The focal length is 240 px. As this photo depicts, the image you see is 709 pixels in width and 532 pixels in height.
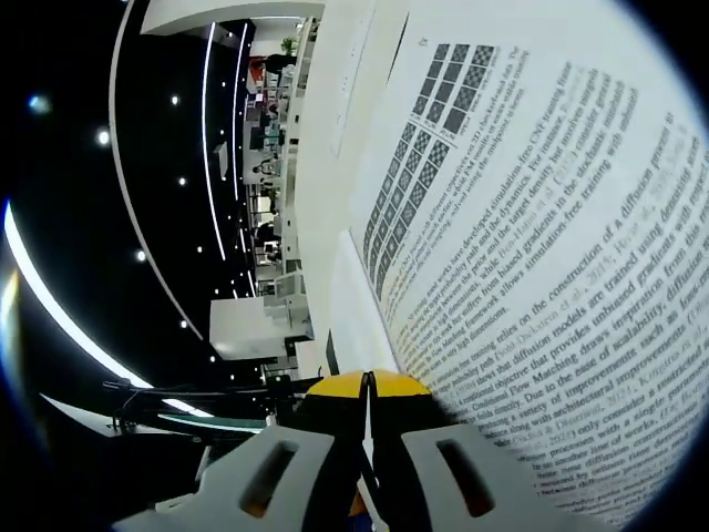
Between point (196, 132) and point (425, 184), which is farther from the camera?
point (196, 132)

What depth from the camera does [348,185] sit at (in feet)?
0.76

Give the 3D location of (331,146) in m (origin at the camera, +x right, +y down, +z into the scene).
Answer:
(-0.045, -0.174, 0.293)

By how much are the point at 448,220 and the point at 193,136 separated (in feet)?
17.13

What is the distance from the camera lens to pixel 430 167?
3.25 inches

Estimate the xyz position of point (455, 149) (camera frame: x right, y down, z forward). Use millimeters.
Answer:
(31, -42, 68)

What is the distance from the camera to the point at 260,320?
13.244 ft

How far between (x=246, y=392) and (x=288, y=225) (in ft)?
7.22

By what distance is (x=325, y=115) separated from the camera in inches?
13.06

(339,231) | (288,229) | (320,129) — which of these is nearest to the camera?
(339,231)

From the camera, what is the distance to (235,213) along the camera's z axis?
511.2 cm

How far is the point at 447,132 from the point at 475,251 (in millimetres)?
44

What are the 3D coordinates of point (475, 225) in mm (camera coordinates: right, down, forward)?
(35, -14, 67)

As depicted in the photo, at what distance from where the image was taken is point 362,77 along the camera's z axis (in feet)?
0.55

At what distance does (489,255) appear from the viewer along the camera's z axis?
2.50 inches

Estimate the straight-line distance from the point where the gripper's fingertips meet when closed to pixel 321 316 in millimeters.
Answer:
348

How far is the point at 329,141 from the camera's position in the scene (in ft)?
1.00

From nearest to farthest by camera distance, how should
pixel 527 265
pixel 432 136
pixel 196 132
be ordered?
pixel 527 265, pixel 432 136, pixel 196 132

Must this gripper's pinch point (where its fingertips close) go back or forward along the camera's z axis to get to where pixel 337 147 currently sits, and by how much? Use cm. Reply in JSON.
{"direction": "forward", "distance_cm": 13.7}

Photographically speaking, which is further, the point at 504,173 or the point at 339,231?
the point at 339,231

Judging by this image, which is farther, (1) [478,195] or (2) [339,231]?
(2) [339,231]

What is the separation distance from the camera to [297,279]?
3.00m

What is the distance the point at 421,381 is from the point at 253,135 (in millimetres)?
5742

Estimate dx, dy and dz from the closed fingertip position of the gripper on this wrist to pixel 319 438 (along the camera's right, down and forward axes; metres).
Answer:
(-0.017, -0.013, -0.070)

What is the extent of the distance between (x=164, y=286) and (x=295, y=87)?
299.6cm

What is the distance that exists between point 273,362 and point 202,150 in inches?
192.20

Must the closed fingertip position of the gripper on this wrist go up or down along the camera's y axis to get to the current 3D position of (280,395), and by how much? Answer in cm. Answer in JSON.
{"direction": "down", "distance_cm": 22.1}
